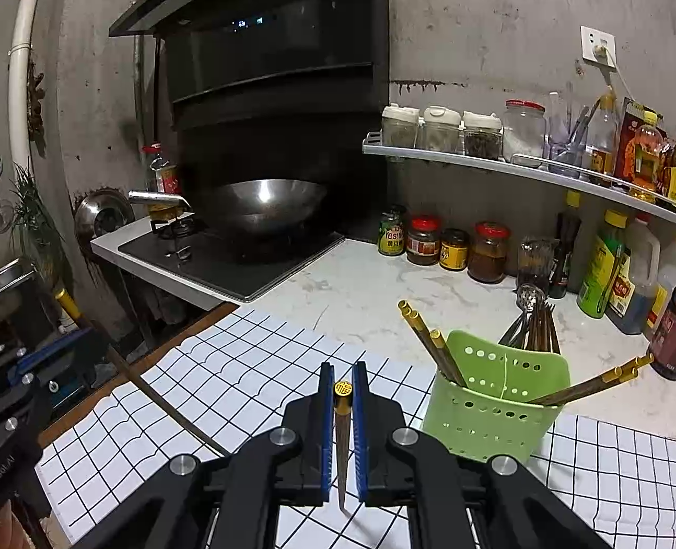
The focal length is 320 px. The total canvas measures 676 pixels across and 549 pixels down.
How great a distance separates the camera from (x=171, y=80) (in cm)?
99.0

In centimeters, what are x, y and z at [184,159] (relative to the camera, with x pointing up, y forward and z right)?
(48.8, 117.9, -63.8)

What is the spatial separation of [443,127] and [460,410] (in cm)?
56.1

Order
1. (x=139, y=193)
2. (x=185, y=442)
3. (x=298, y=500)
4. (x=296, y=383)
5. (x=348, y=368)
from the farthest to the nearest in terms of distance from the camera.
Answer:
1. (x=139, y=193)
2. (x=348, y=368)
3. (x=296, y=383)
4. (x=185, y=442)
5. (x=298, y=500)

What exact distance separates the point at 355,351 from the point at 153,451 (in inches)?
13.36

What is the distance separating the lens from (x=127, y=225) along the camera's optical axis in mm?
1252

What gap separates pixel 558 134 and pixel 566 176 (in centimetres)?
9.4

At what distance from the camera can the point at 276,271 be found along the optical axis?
2.428 feet

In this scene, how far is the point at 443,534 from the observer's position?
45 mm

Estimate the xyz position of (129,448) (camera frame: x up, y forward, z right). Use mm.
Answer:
(-219, 305, -271)

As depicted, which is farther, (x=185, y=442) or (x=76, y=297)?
(x=76, y=297)

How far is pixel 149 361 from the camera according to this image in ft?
1.54

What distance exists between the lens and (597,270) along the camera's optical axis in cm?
53.5

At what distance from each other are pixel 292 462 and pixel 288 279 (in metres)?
0.67

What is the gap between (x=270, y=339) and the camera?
0.53 meters

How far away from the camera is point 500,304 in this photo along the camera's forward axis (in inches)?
24.47

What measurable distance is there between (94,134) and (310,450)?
1.63 meters

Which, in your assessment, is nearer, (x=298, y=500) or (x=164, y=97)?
(x=298, y=500)

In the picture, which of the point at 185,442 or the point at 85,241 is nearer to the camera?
the point at 185,442

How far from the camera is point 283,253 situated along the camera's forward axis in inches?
32.03

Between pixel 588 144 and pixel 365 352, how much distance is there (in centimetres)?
60.8

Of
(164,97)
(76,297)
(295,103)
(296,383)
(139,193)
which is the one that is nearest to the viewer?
(296,383)

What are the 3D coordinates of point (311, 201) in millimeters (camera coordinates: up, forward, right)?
(183, 792, -67)
